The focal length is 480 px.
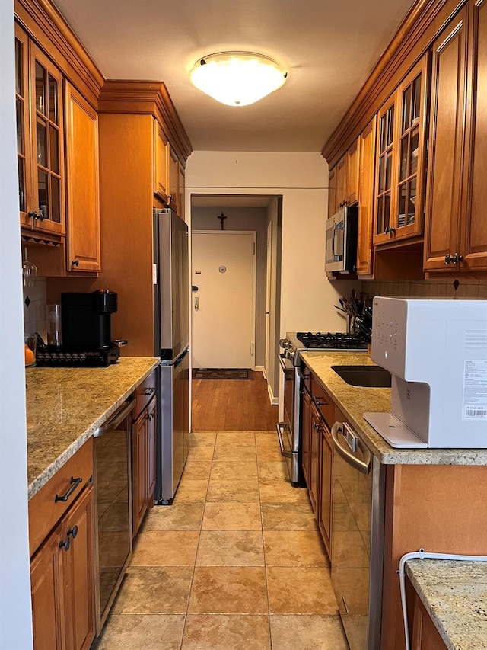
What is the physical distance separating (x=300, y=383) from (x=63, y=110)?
201 cm

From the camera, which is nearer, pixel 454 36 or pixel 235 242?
pixel 454 36

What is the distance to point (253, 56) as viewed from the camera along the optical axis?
2.31 metres

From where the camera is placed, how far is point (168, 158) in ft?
10.5

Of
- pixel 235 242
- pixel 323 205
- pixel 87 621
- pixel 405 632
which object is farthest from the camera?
pixel 235 242

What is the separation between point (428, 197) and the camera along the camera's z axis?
1873mm

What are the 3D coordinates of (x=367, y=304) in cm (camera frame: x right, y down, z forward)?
(95, -16, 366)

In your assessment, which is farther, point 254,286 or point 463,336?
point 254,286

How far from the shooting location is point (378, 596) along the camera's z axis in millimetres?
1361

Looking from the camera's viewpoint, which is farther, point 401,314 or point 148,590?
point 148,590

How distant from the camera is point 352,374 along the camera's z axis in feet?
8.44

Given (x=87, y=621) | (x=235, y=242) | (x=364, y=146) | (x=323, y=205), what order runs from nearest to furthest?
1. (x=87, y=621)
2. (x=364, y=146)
3. (x=323, y=205)
4. (x=235, y=242)

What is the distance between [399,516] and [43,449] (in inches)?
38.9

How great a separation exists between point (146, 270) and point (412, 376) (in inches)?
73.1

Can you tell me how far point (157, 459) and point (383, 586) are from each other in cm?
174

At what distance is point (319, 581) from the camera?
219 cm

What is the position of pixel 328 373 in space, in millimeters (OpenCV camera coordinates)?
(428, 246, 2406)

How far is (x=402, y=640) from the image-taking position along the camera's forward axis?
1.30 metres

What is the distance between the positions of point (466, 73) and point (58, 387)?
1.94 metres

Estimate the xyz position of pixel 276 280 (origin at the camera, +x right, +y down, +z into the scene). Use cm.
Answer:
(36, -49, 521)

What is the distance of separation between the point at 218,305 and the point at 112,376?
452cm

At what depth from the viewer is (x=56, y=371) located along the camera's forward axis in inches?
93.8

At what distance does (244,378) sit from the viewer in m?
6.32
